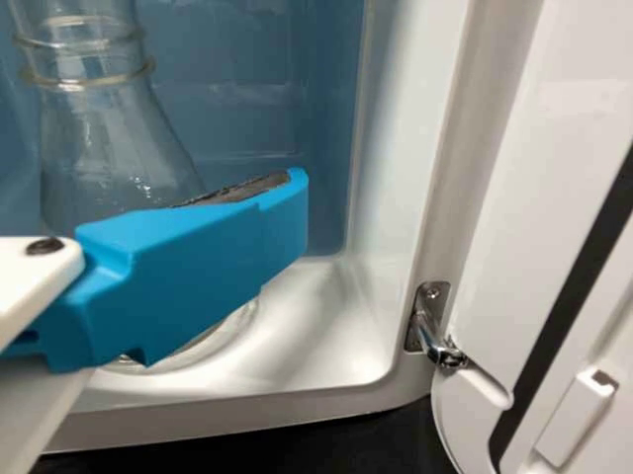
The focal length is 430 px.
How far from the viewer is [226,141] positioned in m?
0.34

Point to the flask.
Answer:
(99, 137)

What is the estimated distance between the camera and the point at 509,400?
13.1 cm

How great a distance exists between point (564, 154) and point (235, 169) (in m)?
0.27

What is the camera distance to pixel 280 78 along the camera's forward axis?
30.8 cm

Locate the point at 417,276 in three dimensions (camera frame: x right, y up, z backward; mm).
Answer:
(36, -13, -148)

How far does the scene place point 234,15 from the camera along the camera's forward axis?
0.28 meters

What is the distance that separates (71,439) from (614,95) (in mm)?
210

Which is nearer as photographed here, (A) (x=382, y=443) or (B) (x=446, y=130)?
(B) (x=446, y=130)

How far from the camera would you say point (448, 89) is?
11.3cm

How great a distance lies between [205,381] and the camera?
0.575 feet

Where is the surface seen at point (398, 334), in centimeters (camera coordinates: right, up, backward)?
(3.2, -3.6, -16.3)

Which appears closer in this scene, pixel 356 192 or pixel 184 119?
pixel 356 192

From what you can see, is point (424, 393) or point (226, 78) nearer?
point (424, 393)

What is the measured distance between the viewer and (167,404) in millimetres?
169

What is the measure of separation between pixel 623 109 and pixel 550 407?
0.257 feet

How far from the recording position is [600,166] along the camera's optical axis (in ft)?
0.30
